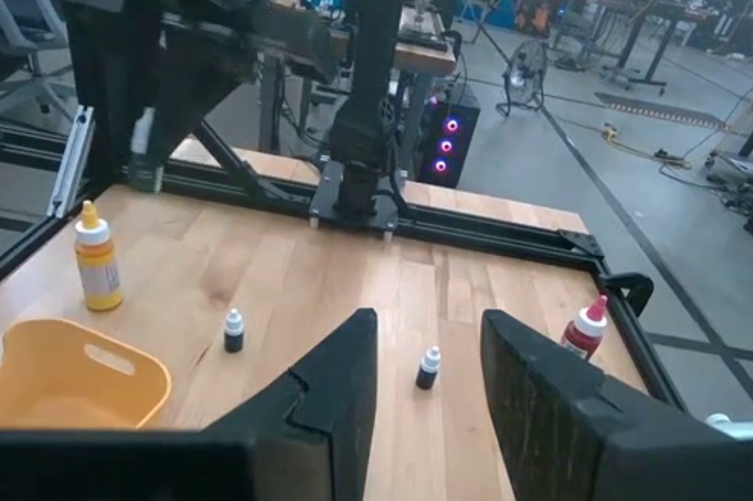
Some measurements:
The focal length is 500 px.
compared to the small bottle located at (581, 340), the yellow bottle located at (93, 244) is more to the left in this shot.
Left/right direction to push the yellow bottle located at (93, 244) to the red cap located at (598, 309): right.
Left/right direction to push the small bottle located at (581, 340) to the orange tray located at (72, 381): left.
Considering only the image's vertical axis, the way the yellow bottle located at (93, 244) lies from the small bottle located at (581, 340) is up.
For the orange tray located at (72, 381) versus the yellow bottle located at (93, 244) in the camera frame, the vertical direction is down.
